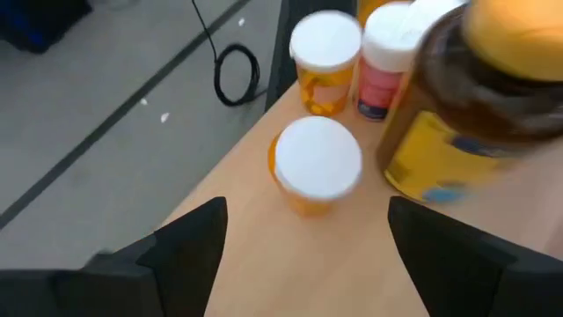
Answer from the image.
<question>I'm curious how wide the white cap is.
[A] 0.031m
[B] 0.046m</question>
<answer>B</answer>
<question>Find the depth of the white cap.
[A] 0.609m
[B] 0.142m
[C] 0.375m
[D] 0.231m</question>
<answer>B</answer>
